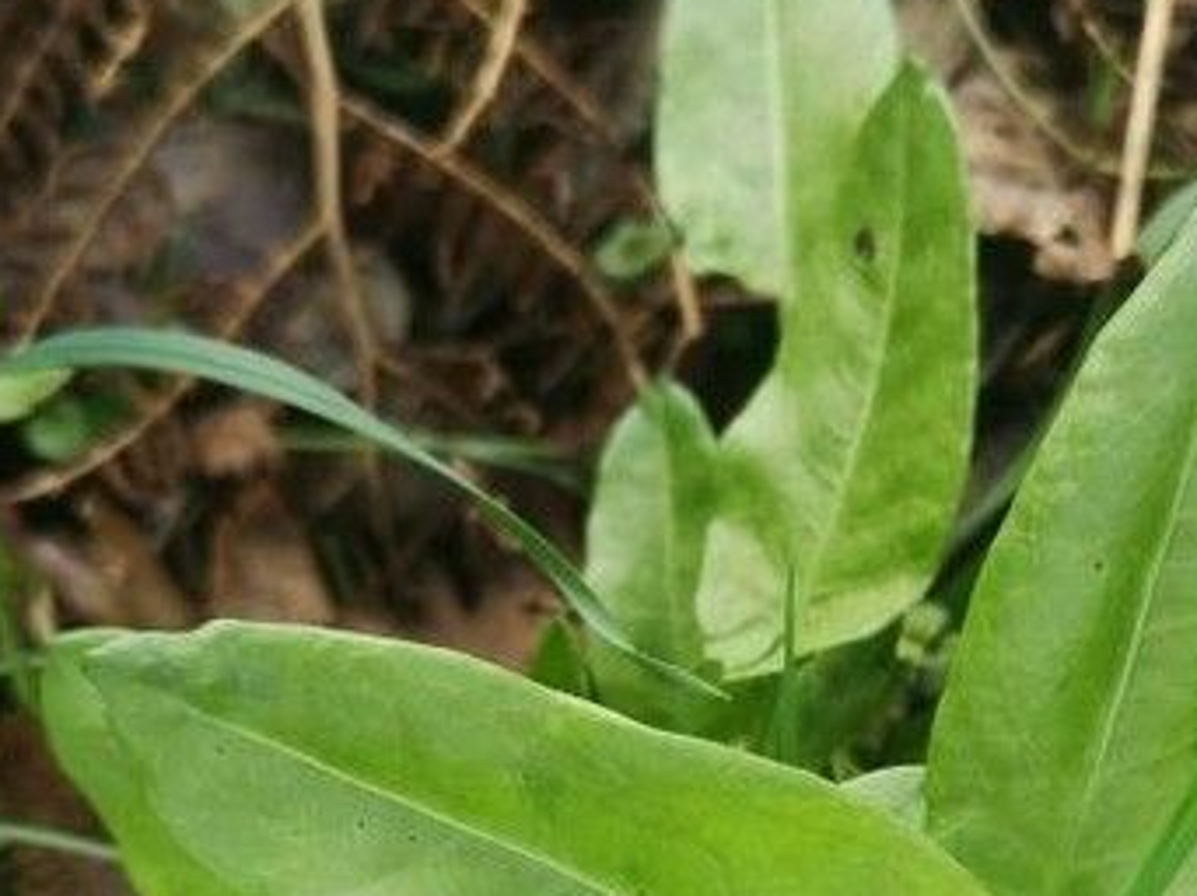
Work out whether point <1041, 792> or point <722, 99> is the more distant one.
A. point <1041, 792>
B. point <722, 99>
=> B
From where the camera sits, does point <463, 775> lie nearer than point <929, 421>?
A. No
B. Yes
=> B
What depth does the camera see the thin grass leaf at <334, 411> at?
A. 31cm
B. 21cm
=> A
